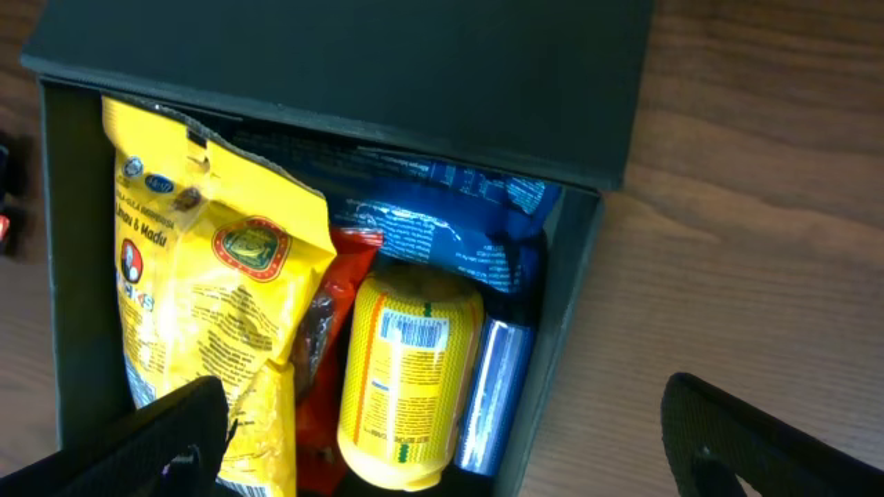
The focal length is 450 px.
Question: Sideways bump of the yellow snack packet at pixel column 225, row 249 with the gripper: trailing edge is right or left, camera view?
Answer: right

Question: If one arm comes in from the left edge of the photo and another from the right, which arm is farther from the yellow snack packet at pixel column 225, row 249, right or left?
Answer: right

